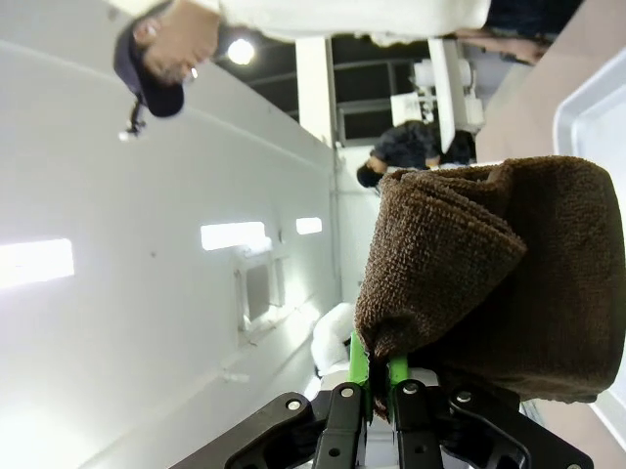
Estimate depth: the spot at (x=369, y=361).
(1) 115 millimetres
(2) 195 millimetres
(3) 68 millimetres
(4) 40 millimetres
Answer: 1
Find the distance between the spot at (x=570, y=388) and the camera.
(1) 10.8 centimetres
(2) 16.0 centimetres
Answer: 1
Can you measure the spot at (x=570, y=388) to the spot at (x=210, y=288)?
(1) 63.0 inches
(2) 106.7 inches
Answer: 2
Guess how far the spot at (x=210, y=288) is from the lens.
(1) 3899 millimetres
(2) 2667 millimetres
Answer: 2
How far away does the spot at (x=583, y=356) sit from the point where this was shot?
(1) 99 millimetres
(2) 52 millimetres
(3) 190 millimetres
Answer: 1
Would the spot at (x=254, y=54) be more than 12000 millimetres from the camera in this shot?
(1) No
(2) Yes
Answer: 1
